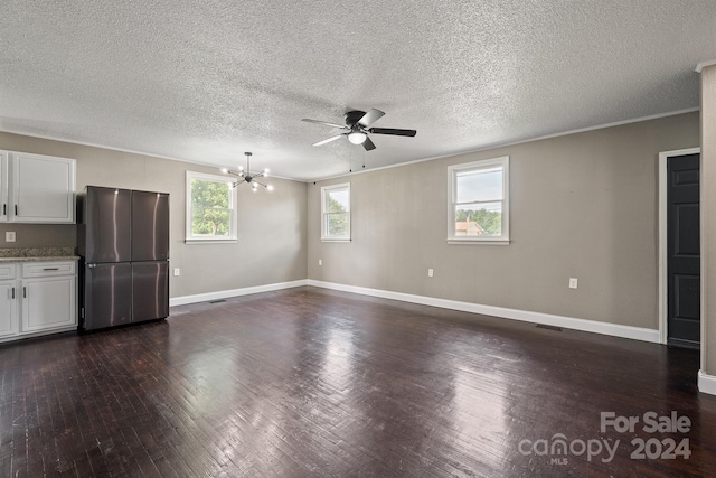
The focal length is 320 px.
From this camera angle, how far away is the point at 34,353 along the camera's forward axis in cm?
340

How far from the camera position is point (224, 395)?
2504 millimetres

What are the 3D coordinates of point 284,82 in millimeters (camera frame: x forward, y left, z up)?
(2820, 645, 1379)

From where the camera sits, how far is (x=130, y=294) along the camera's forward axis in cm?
444

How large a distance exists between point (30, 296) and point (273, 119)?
11.7 feet

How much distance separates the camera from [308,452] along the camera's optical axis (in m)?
1.83

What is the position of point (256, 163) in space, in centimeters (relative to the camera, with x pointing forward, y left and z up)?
(600, 190, 140)

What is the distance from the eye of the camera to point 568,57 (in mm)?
2436

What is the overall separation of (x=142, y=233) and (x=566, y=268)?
19.3ft

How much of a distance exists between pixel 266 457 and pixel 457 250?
13.9 feet

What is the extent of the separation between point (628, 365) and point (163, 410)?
399 centimetres

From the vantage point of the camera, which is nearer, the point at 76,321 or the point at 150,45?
the point at 150,45

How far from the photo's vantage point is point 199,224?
597 cm

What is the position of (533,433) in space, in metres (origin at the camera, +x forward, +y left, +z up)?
(2.00, -1.10, -1.22)

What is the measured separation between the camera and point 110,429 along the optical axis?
6.70 ft

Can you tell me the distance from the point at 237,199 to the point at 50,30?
4.42m

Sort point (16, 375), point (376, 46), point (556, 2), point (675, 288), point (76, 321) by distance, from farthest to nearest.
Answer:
point (76, 321)
point (675, 288)
point (16, 375)
point (376, 46)
point (556, 2)

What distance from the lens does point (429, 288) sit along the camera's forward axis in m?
5.68

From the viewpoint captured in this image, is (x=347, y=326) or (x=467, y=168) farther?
(x=467, y=168)

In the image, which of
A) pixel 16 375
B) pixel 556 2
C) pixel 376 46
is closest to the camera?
pixel 556 2

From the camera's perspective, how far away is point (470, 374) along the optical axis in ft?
9.38

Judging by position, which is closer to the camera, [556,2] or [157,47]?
[556,2]

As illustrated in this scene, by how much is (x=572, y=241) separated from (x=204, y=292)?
6039mm
